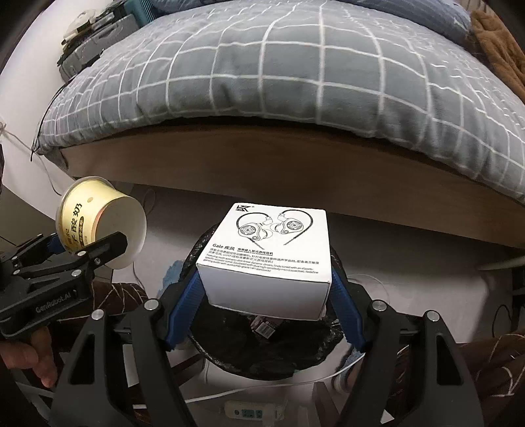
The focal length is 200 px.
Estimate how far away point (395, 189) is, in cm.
22.9
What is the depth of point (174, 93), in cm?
15.4
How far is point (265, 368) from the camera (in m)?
0.24
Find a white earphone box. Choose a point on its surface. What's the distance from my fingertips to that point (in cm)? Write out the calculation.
Where the fingertips would meet: at (269, 269), depth ≈ 12.9 cm
White earphone box: at (266, 256), depth ≈ 10.5 cm
Forward = object depth − fingertip depth = 10.5 − 12.9 = -2.4 cm
Right of the fingertips ≈ -0.2 cm
Down from the fingertips ≈ -1.4 cm
Straight-line distance = √(forward² + right² + down²) = √((-2.4)² + (-0.2)² + (-1.4)²) = 2.8 cm
